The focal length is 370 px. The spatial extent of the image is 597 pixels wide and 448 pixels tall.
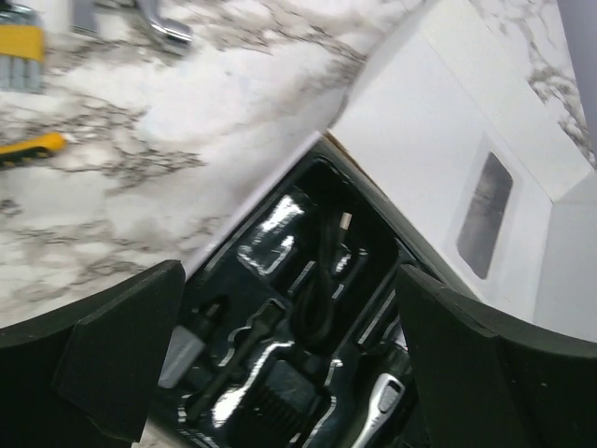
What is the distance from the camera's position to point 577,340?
2.94 inches

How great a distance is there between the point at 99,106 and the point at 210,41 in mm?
105

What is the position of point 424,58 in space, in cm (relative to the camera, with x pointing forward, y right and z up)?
(36.1, 12.3, 16.9)

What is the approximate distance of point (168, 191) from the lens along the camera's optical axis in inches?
10.53

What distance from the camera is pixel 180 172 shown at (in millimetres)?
273

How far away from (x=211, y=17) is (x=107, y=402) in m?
0.305

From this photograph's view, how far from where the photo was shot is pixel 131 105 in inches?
10.45

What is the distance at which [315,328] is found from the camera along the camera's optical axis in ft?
0.839

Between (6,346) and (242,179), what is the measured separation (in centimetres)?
23.7

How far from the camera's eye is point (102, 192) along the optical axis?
24.9 centimetres

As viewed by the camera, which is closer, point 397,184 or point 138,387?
point 138,387

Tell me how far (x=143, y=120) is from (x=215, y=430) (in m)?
0.215

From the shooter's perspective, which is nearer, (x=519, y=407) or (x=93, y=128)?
(x=519, y=407)

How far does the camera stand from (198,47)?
29.4 centimetres

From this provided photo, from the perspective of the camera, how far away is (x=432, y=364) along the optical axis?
0.105 m

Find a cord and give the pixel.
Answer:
(322, 294)

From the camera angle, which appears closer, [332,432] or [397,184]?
[332,432]

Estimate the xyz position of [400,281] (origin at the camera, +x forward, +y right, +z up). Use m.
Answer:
(0.139, 0.038, -0.020)
